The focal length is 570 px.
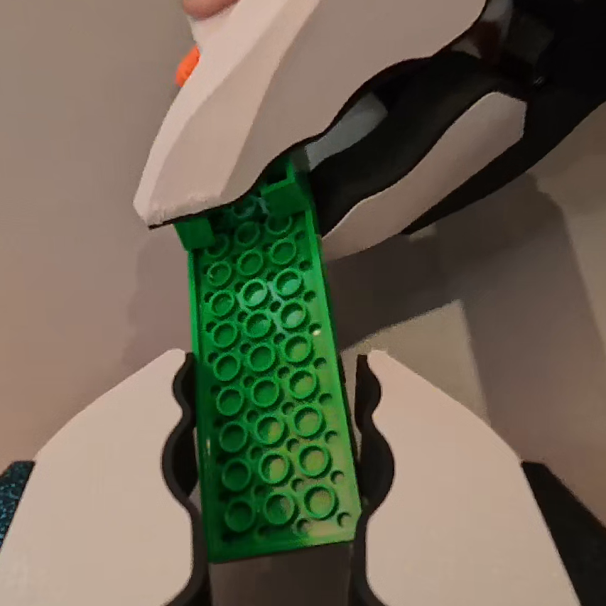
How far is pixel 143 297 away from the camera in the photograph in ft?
0.630

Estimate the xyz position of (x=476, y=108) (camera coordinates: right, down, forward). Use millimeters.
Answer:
(40, -44, 145)

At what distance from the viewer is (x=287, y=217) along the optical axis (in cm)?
14.1

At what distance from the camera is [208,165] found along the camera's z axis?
0.398 feet

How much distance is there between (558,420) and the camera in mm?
182

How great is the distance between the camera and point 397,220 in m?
0.158

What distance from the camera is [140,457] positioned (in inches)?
3.53

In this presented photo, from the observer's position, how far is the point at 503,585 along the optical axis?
2.72 inches

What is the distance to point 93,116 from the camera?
22.9 centimetres

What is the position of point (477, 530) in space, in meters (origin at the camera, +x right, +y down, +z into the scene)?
(0.025, 0.032, 0.078)

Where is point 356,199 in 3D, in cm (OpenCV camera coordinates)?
(1.2, -2.4, 14.4)

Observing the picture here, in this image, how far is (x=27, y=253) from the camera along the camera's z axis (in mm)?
197
